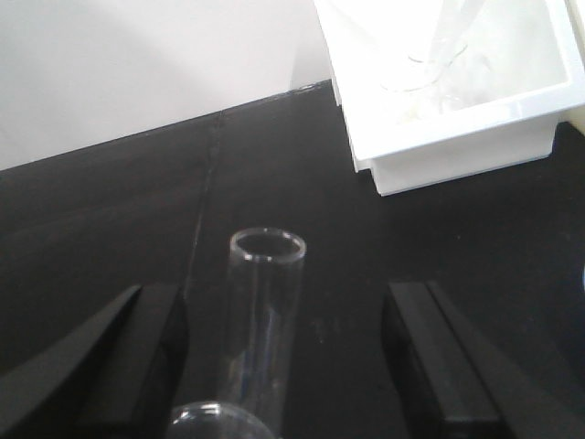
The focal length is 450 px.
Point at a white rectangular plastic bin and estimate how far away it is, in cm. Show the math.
Pixel: (458, 136)
Edges: (341, 100), (576, 44)
Apparent size = √((576 - 341)² + (100 - 44)²) = 242 px
True size ≈ 15.6 cm
Distance = focal length · true size / apparent size = 450 · 15.6 / 242 = 29.0 cm
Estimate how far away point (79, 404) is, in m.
0.073
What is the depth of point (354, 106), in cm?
31.8
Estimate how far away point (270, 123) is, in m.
0.529
